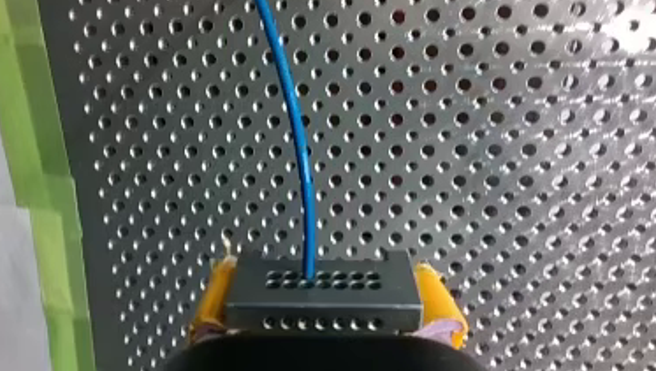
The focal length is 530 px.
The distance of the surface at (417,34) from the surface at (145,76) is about 17.9cm.
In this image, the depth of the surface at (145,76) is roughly 35.4cm.
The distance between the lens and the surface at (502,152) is 33.5cm.
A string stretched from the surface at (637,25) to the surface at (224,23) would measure 24.2cm.
